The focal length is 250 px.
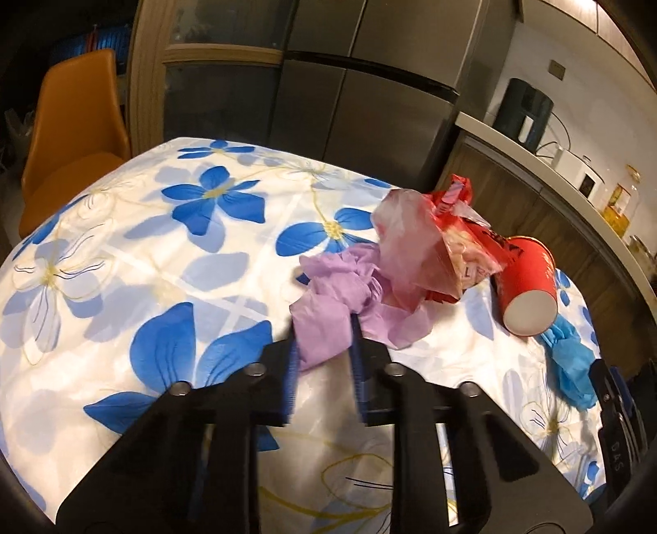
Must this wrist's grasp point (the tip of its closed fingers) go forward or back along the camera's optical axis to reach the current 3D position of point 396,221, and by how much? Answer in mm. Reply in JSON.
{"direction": "forward", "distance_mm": 20}

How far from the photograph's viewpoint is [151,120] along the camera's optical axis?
616 millimetres

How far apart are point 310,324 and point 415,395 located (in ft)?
0.171

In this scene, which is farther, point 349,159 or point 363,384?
point 349,159

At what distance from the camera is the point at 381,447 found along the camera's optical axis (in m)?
0.090

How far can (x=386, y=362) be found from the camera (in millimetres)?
83

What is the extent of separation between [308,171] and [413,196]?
172mm

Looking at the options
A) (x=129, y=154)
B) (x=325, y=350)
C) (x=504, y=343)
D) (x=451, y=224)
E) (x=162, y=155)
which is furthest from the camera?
(x=129, y=154)

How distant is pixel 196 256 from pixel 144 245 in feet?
0.133

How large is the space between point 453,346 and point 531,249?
13.4 cm

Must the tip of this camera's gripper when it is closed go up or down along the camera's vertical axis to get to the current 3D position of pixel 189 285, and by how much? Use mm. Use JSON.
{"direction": "up", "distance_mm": 21}

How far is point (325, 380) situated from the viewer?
0.358 feet

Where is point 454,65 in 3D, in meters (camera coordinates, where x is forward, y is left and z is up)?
(0.438, -0.340, 0.516)

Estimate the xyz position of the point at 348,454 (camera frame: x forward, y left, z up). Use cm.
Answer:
(8.5, -1.0, -8.4)

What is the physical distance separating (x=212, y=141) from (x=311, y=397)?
0.353 meters

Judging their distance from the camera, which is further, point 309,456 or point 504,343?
point 504,343

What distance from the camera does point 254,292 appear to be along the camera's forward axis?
137mm

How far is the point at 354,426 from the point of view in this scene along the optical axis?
0.314 feet

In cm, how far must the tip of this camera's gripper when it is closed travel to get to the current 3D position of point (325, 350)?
3.2

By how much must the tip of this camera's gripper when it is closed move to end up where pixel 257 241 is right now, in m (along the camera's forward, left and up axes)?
(0.038, 0.047, 0.049)

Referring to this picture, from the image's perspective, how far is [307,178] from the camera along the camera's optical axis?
0.871 ft

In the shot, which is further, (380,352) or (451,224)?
(451,224)

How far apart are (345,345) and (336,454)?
51 mm

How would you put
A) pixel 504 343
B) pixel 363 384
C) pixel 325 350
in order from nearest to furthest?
pixel 363 384 < pixel 325 350 < pixel 504 343

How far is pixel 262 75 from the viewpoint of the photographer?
32.89 inches

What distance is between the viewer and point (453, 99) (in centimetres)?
51.6

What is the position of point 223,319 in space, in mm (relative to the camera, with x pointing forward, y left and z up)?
(119, 52, -30)
